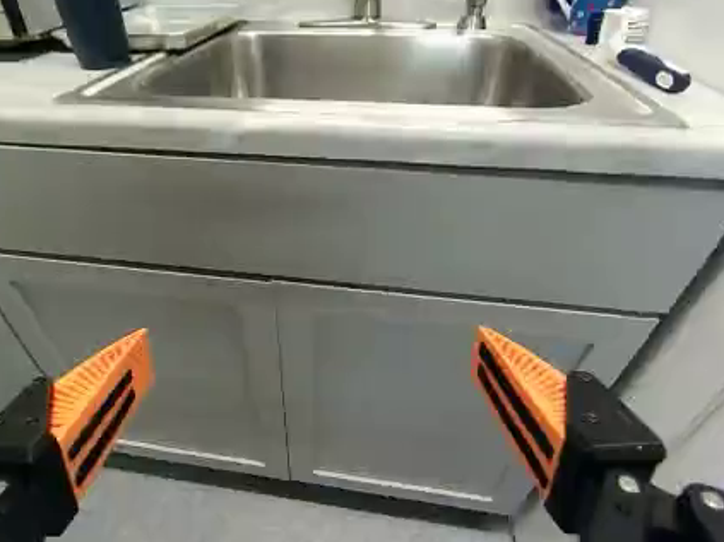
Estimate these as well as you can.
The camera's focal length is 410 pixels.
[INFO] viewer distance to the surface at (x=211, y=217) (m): 0.437
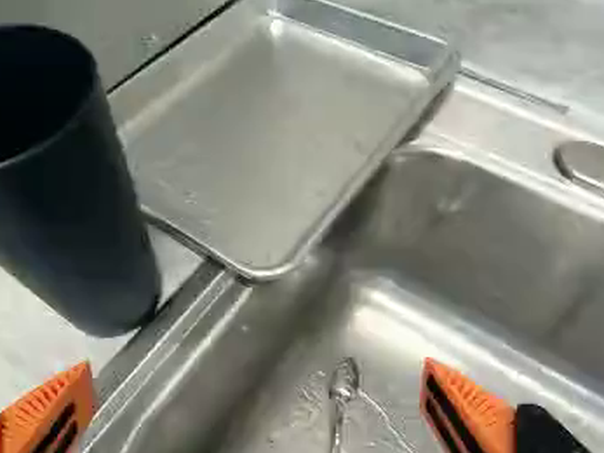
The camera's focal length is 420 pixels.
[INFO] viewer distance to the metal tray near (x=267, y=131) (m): 0.390
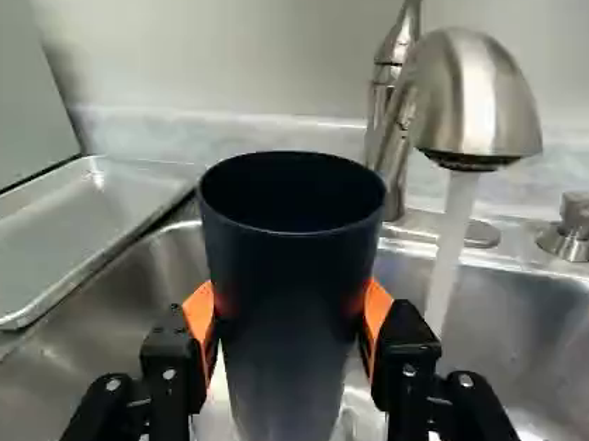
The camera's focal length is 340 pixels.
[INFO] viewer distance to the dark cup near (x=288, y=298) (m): 0.115
